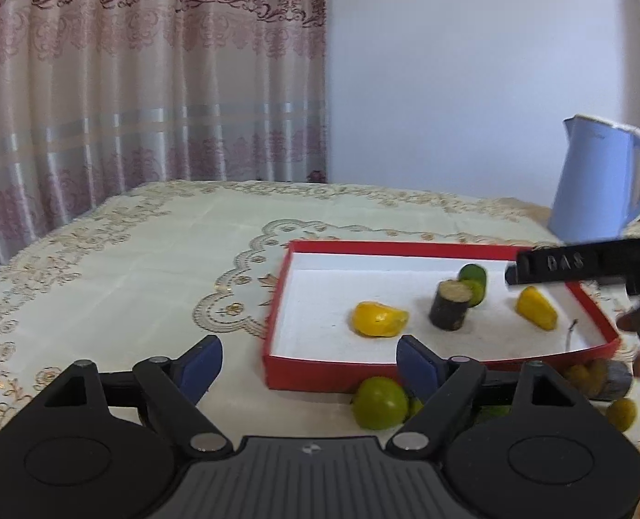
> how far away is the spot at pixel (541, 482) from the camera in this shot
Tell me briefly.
42 mm.
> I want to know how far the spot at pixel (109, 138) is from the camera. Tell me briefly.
Roughly 758 mm.
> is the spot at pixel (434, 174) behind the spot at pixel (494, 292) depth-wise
yes
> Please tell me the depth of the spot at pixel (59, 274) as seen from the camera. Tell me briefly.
Close to 361 mm.
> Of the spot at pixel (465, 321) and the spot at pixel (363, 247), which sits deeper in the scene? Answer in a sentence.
The spot at pixel (363, 247) is further.
